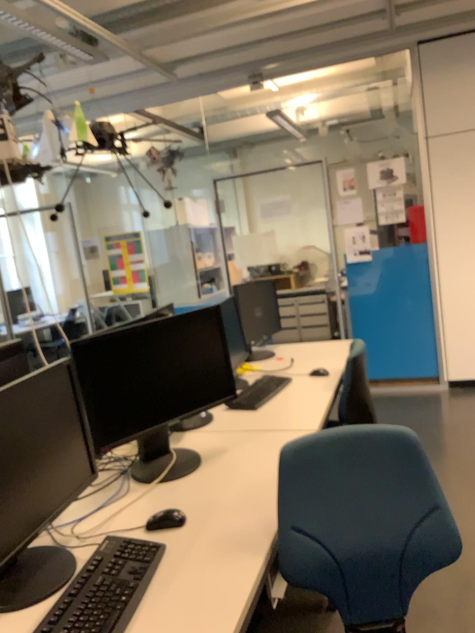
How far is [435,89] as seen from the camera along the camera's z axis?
420 cm

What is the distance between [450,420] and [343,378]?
1758mm

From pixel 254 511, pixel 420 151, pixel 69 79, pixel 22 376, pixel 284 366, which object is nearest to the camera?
pixel 254 511

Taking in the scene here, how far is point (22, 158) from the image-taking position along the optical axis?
235 centimetres

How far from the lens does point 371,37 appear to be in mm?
3932

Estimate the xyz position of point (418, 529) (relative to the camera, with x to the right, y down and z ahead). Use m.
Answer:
(0.44, 0.52, 1.30)

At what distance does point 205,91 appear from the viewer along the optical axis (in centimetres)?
462

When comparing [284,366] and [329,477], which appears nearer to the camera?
[329,477]

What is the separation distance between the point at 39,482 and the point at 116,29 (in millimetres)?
3131

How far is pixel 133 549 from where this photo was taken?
132 cm

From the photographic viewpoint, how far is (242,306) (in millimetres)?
3227

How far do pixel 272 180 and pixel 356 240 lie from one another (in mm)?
909

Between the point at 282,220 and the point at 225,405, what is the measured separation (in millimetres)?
2702

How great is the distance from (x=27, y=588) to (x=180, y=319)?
3.02 feet

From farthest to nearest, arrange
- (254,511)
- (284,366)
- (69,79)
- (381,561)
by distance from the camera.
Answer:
(69,79)
(284,366)
(254,511)
(381,561)

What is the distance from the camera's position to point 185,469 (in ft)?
5.95

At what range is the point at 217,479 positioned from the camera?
172cm

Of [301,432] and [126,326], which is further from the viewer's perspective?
[301,432]

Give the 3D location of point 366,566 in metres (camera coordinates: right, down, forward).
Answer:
(0.31, 0.62, 1.31)

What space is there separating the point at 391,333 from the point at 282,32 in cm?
256

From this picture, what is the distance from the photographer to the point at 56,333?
233 centimetres

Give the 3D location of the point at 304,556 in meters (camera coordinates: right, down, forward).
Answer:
(0.16, 0.59, 1.29)
